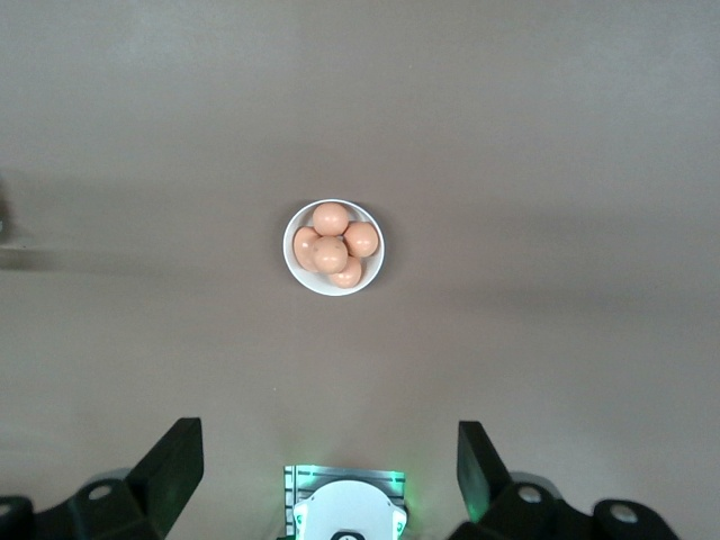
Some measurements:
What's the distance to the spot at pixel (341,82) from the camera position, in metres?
roughly 0.492 m
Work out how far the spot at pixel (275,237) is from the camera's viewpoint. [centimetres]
roughly 56.2 cm
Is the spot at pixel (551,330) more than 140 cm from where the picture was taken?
no
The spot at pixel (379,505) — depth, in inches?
roughly 26.7 in
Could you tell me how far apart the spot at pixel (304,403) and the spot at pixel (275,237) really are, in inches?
roughly 10.2 in
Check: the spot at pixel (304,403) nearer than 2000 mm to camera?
yes
